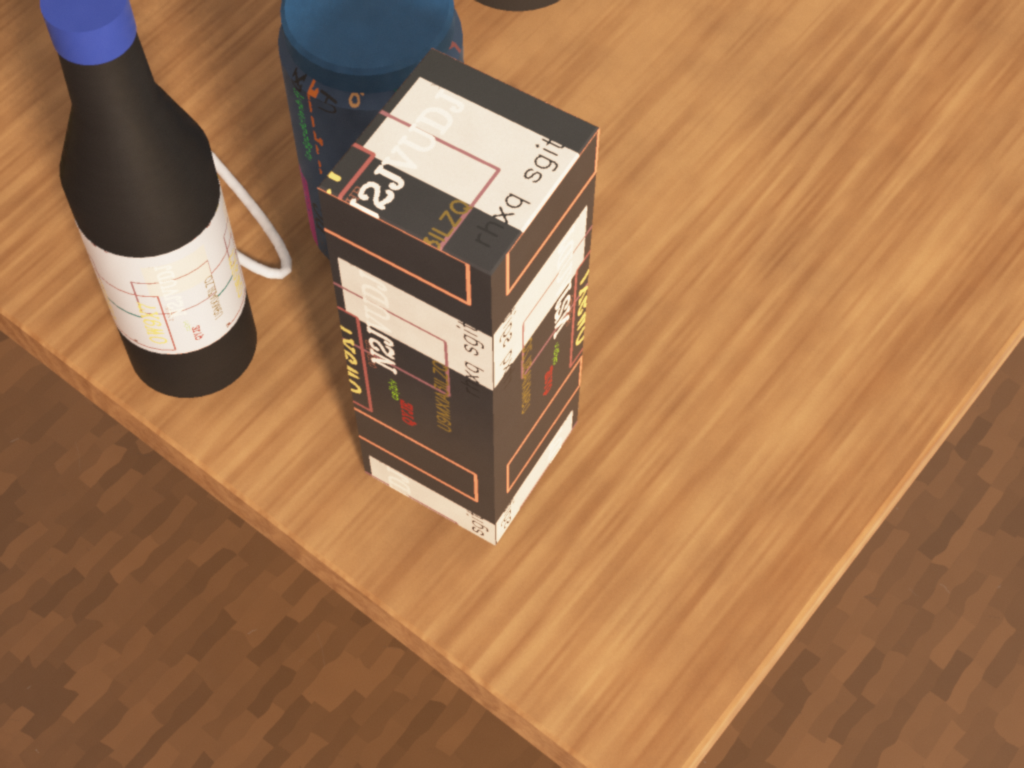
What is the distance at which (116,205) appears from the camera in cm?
63.9

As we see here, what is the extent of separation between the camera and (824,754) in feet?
5.057

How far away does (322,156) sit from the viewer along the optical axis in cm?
71.7

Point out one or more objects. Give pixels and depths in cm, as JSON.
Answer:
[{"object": "box", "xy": [463, 287], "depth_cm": 55.8}]

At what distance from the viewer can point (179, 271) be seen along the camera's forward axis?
0.679 metres

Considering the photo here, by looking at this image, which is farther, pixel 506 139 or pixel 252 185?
pixel 252 185

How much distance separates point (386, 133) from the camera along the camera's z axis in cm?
56.9

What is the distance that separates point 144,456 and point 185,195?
1.084 metres

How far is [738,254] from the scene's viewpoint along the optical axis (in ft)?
2.639

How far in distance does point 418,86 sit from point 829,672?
1.121m

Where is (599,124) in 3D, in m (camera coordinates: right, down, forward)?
(0.044, -0.131, 0.843)

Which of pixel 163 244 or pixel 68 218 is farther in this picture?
pixel 68 218

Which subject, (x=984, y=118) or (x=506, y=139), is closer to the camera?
(x=506, y=139)

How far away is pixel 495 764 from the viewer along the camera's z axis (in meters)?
1.536

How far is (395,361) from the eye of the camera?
634mm

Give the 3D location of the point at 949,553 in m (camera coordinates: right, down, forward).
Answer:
(0.431, 0.167, 1.642)

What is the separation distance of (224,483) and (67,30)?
24.1 cm

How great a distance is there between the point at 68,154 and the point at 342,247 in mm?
130
